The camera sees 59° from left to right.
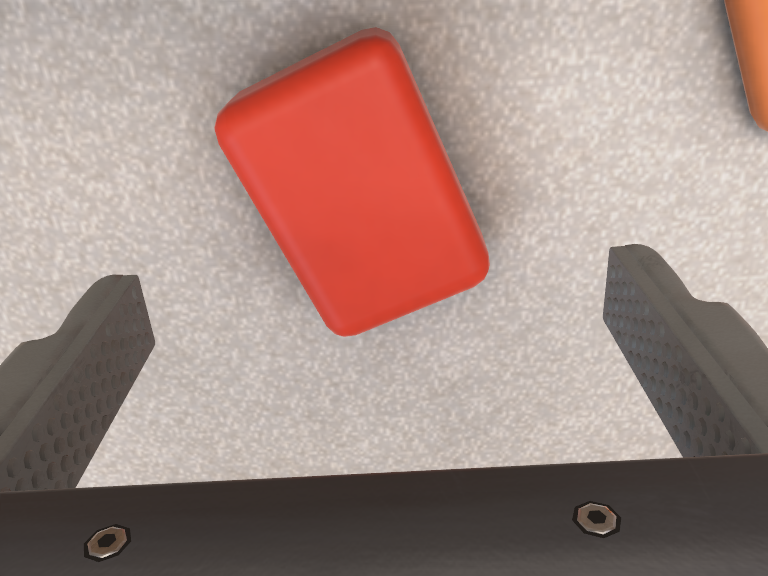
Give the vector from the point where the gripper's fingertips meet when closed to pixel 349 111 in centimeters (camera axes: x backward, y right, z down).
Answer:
(-5.7, -0.9, -6.0)

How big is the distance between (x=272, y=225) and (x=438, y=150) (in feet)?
0.21

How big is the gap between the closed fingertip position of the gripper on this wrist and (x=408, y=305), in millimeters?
93

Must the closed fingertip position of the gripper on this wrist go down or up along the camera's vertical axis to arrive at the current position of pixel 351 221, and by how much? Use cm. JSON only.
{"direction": "up", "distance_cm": 2.6}

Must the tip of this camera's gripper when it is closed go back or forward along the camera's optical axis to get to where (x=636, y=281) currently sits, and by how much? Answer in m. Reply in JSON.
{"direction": "back", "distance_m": 0.023}

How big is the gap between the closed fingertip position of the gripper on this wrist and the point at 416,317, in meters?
0.14

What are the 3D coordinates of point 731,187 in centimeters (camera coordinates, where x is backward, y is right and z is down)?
(-27.1, 14.0, -4.0)

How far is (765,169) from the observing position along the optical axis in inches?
10.55

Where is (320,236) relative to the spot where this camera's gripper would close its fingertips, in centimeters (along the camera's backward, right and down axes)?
(-7.8, -2.0, -2.0)

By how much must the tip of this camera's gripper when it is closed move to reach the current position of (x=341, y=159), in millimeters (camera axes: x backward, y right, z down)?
(-65, -12, -46)

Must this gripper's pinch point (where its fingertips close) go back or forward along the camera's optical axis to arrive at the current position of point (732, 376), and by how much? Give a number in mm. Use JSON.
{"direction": "back", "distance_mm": 55}

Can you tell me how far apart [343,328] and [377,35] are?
0.11m

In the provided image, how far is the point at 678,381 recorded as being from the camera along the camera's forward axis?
0.12m

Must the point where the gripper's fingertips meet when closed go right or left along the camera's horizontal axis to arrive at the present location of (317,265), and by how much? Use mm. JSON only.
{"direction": "left", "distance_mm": 22}

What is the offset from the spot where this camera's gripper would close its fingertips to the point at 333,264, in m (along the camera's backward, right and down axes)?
(-0.083, -0.016, -0.011)

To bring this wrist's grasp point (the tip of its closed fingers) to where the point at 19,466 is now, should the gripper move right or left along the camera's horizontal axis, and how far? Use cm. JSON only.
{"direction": "left", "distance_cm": 5.5}

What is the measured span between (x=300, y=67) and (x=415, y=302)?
0.09 meters

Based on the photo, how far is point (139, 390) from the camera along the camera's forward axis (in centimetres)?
31.6

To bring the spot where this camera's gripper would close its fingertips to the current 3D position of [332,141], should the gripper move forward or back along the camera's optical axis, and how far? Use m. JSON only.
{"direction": "forward", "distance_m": 0.062}

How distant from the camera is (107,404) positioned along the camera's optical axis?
5.51 inches
